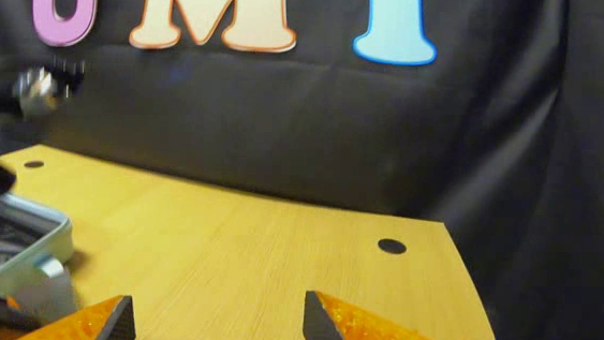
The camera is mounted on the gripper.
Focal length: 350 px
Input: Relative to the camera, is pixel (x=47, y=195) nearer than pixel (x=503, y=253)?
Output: Yes
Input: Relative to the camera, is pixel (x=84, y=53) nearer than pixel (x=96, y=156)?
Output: Yes
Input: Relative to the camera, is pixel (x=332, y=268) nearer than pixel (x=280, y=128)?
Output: Yes
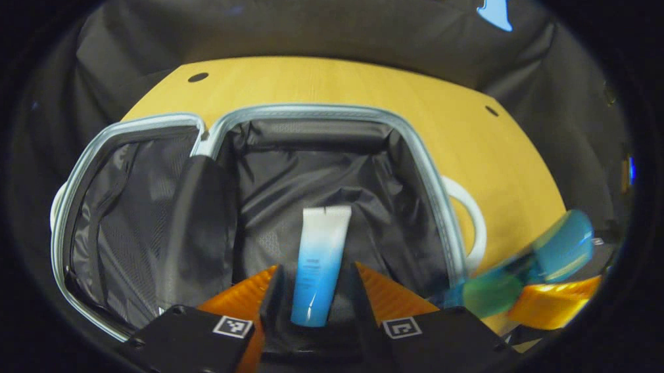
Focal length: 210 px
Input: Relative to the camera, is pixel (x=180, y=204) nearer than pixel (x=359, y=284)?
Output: No
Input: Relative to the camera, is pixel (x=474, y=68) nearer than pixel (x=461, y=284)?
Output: No
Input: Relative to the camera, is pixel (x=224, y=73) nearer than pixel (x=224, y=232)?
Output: No
